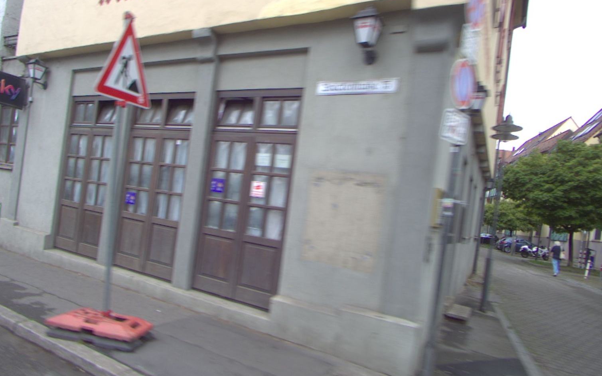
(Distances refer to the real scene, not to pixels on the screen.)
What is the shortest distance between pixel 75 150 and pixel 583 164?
2470 cm

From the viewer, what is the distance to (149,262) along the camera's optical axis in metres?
5.58

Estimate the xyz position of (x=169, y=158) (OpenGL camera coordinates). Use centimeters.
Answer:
(-191, 41, -569)

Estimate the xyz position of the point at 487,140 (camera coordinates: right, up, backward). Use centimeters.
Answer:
(407, 98, -881)

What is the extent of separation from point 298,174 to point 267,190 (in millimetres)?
482

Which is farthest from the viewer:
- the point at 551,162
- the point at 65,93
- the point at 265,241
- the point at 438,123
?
the point at 551,162

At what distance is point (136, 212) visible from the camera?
5.84 metres

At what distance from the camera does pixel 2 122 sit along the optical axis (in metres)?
8.03

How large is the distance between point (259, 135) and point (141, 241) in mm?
2408

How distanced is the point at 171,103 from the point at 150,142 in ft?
2.11

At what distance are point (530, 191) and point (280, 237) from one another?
24152mm

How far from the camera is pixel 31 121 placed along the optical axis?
289 inches

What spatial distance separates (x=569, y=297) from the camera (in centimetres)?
1196

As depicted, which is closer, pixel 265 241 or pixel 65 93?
pixel 265 241

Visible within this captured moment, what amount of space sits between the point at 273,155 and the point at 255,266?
1333mm

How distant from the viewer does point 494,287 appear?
1112cm

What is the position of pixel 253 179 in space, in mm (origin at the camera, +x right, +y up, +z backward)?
(-597, 101, -4925)

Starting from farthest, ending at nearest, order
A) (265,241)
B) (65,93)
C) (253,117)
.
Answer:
(65,93)
(253,117)
(265,241)

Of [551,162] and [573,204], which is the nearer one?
[573,204]

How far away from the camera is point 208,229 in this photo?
5.13 m

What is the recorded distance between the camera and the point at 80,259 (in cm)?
622

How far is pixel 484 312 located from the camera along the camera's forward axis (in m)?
7.41
